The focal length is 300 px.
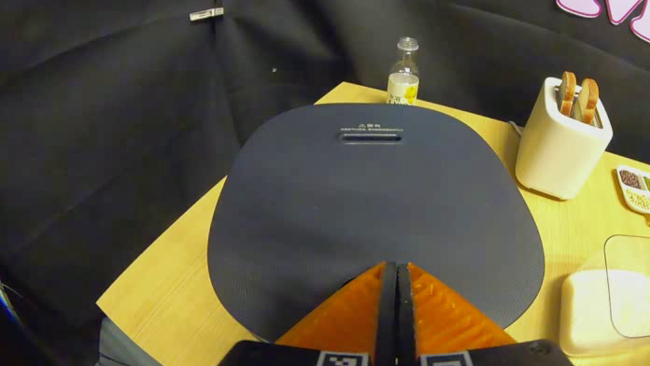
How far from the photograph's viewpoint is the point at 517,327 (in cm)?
26.8

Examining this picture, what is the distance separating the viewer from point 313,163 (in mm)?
222

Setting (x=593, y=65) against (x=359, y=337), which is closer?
(x=359, y=337)

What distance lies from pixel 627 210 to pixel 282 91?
3.093 ft

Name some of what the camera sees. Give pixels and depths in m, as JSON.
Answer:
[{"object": "tabletop", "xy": [172, 278], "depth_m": 0.349}, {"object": "toaster", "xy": [559, 151], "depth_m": 0.347}, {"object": "rice cooker", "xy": [369, 203], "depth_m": 0.196}]

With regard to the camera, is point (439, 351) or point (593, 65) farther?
point (593, 65)

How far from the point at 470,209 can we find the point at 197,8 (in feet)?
2.810

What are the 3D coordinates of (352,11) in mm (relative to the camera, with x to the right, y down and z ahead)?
(45, -462, 605)

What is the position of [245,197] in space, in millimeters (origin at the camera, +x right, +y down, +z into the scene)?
(-57, 13, 209)

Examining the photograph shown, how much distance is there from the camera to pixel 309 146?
23.3 cm

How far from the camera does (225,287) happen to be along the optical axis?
17.1cm

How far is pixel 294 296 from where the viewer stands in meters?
0.165

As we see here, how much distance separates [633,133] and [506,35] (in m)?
0.476

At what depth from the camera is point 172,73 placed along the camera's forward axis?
26.92 inches

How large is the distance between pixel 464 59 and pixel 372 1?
27.2 cm

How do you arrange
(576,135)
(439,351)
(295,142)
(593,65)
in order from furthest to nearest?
1. (593,65)
2. (576,135)
3. (295,142)
4. (439,351)

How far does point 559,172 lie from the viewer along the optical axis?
36.8cm

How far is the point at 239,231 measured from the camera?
0.193m
